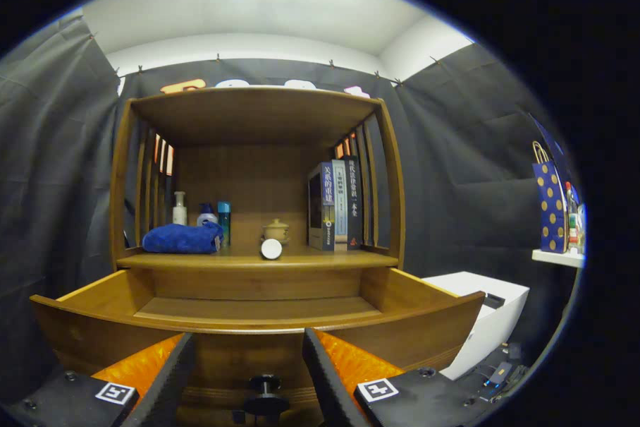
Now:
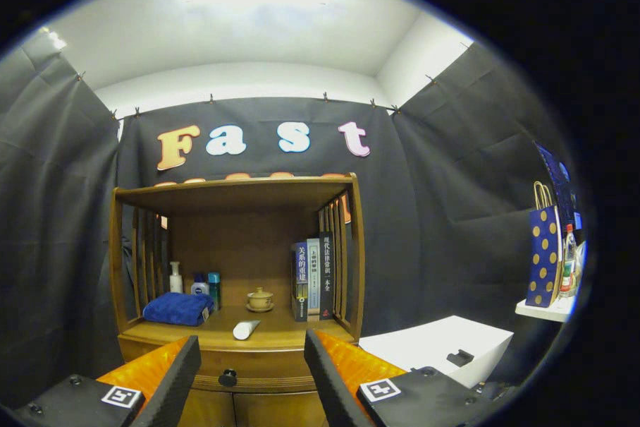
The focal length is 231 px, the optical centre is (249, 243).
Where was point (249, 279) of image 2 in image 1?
[261, 213]
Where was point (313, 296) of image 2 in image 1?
[340, 221]
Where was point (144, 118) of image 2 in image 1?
[147, 75]
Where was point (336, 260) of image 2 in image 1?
[363, 185]
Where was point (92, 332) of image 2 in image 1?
[78, 289]
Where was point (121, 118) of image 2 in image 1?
[123, 76]
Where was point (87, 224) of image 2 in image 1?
[80, 171]
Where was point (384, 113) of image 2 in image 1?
[388, 84]
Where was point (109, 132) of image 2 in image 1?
[110, 86]
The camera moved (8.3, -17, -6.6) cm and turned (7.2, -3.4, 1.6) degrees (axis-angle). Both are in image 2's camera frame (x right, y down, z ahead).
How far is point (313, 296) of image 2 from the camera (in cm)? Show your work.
In image 1: (340, 221)
Lens distortion: too large to triangulate
Depth ≈ 60.5 cm
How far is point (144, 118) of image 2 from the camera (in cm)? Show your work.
In image 1: (147, 75)
Lens distortion: too large to triangulate
Depth ≈ 149.3 cm
